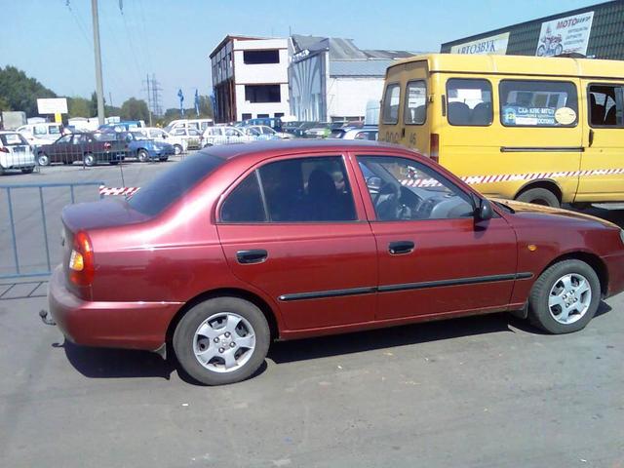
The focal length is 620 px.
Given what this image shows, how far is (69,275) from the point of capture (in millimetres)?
4035

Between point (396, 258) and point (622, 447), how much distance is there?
1.80 m

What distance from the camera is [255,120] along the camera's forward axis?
47781 millimetres

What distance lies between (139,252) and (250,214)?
76cm

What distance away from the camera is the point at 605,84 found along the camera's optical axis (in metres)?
8.44

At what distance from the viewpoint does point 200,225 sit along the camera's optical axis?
4004 mm

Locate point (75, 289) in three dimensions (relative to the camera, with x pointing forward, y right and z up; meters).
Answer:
(3.96, -1.52, -0.36)

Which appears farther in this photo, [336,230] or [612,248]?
[612,248]

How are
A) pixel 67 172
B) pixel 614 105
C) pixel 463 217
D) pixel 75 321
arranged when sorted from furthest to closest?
pixel 67 172, pixel 614 105, pixel 463 217, pixel 75 321

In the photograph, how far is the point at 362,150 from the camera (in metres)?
4.53

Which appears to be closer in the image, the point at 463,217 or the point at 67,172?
the point at 463,217

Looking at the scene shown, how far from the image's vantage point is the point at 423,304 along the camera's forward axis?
458cm

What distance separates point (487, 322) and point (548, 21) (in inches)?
560

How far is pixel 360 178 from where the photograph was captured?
445cm

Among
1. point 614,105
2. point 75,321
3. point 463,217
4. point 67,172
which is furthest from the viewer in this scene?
point 67,172

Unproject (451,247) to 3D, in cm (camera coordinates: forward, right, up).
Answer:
(454, 103, -10)

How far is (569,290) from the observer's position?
5.04m

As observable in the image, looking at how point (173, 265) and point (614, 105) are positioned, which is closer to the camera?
point (173, 265)

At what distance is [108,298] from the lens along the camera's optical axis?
12.8ft

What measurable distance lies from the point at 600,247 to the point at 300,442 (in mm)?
3067

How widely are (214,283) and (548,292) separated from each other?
8.88 ft

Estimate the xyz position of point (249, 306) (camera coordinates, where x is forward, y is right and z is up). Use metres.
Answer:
(4.16, -0.43, -0.49)

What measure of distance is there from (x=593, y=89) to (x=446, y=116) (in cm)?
221
